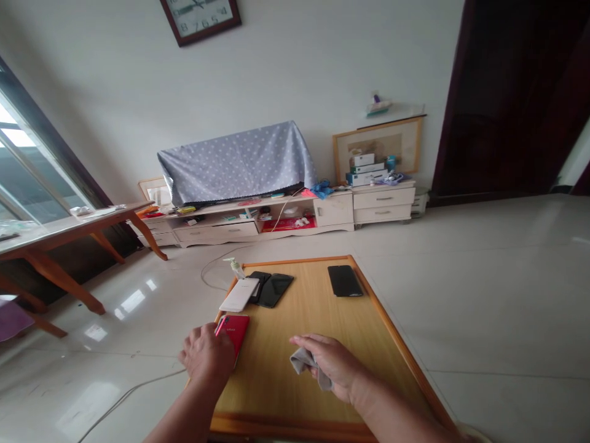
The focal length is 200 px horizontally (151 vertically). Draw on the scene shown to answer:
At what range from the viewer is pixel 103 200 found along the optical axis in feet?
7.03

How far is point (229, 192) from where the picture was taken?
1931mm

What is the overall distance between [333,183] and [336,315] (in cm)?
187.3

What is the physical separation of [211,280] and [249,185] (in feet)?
4.02

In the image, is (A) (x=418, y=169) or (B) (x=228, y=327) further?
(A) (x=418, y=169)

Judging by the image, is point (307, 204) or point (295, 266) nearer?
point (295, 266)

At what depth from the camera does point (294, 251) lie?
167.1cm

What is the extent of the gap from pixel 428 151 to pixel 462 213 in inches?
32.96

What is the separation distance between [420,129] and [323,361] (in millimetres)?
2219

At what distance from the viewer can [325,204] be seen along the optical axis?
181.5cm

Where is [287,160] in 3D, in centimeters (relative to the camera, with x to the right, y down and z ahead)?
(-7.8, -71.0, 175.4)

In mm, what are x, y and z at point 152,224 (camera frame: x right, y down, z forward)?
(-1630, 36, 2008)

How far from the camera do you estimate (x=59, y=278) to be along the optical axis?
3.679ft

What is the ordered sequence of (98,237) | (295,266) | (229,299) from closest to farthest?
1. (229,299)
2. (295,266)
3. (98,237)

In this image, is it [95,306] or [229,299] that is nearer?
[229,299]

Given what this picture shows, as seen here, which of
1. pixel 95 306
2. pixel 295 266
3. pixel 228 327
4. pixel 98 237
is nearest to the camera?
pixel 228 327

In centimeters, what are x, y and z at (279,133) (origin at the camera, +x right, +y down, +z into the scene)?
(-14.4, -95.9, 164.2)

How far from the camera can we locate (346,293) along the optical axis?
55.3 centimetres

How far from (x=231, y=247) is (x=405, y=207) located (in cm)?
174.2

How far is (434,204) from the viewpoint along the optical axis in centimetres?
230.3

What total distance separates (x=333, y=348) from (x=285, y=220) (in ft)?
6.45

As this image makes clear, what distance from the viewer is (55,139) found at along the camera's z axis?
1771mm

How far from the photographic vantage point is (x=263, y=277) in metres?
0.66
